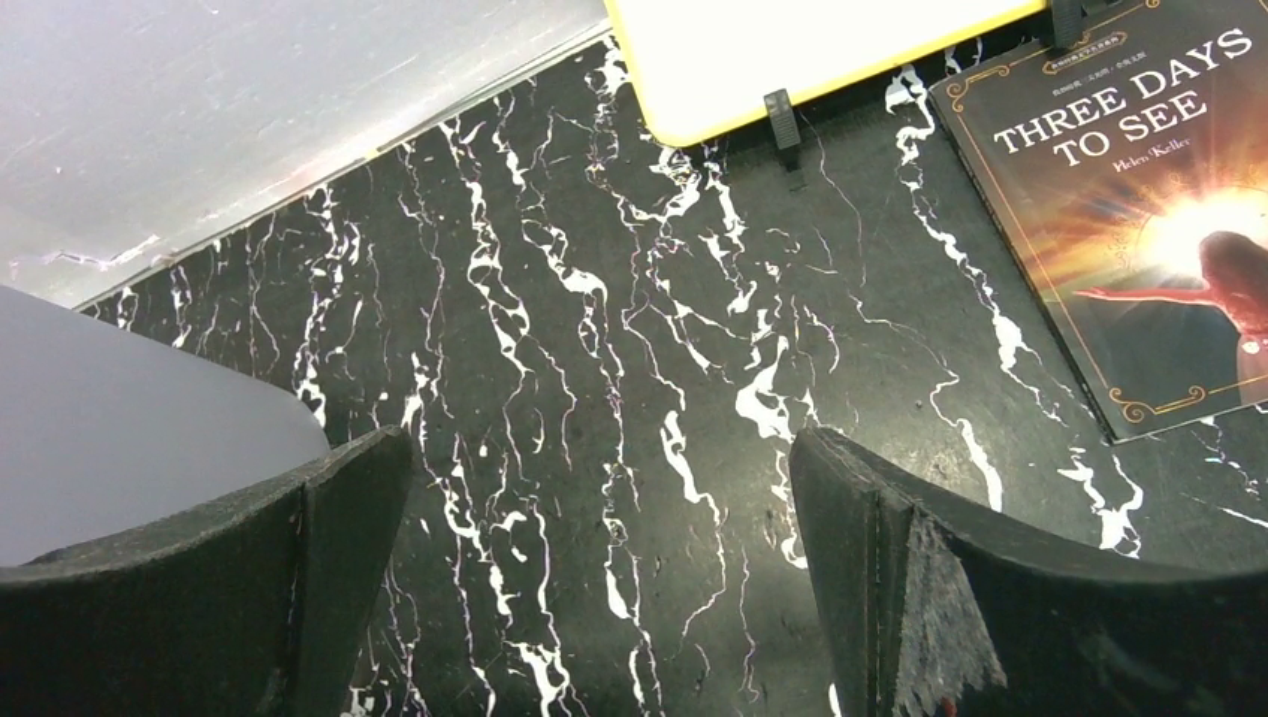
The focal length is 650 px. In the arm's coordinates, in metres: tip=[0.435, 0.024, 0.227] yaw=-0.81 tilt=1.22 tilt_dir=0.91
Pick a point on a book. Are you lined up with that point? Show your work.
Book: pixel (1107, 130)
Spot straight below the gripper: (758, 513)
Gap right in the picture ~ 0.189 m
Gap up in the picture ~ 0.179 m
Picture right, in the arm's axes = (cos(yaw), sin(yaw)) = (cos(-0.81), sin(-0.81)) = (0.689, -0.724)
Picture up, in the arm's axes = (-sin(yaw), cos(yaw)) = (0.724, 0.689)
Move = gap right * picture right + gap up * picture up = 0.189 * (0.689, -0.724) + 0.179 * (0.724, 0.689) = (0.260, -0.014) m
New position = tip + move = (0.435, 0.024) + (0.260, -0.014) = (0.695, 0.010) m
Distance to move = sqrt(0.260**2 + (-0.014)**2) = 0.260 m
Lined up (within 0.02 m)? 0.260 >= 0.02, so no
